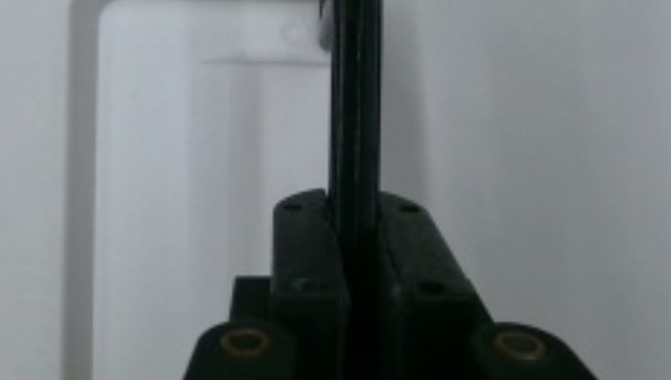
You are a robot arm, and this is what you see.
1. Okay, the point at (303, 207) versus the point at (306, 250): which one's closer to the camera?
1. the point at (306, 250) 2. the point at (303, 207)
1
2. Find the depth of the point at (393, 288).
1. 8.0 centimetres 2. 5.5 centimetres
1
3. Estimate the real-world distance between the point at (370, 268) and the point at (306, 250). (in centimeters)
1.0 centimetres
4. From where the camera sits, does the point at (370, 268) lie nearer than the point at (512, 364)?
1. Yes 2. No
2
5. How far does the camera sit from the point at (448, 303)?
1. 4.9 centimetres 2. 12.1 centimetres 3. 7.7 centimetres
3
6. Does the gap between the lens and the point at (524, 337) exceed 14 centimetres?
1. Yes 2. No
2
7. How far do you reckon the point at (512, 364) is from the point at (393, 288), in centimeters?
1.7 centimetres
